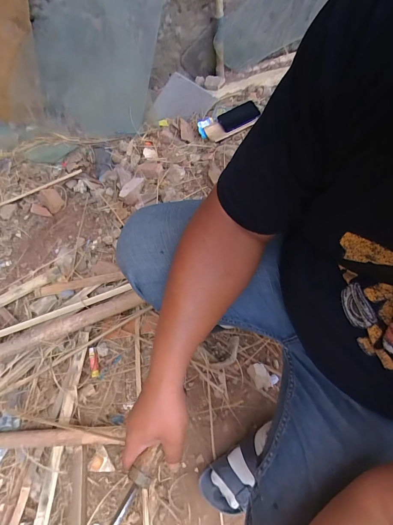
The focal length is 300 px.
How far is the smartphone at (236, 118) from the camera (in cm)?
110.7
